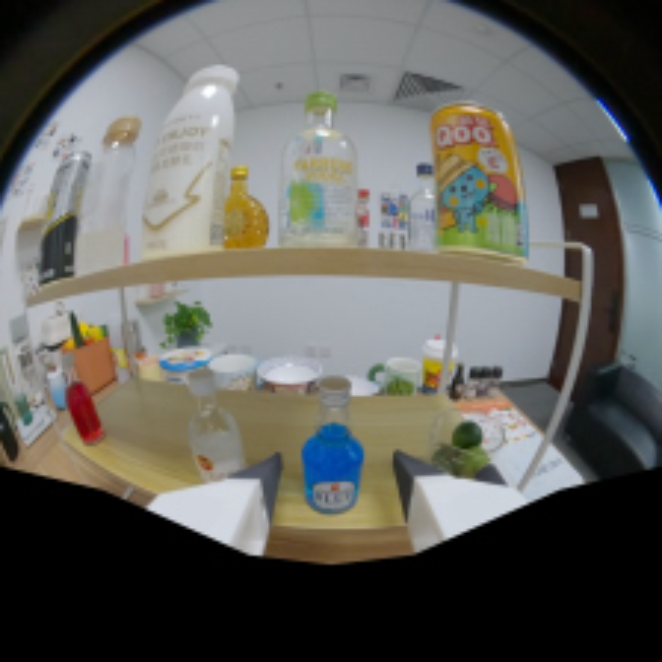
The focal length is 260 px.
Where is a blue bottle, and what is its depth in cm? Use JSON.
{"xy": [332, 471], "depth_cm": 13.9}
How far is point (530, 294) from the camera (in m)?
1.929
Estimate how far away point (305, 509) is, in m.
0.153
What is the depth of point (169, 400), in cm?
28.4
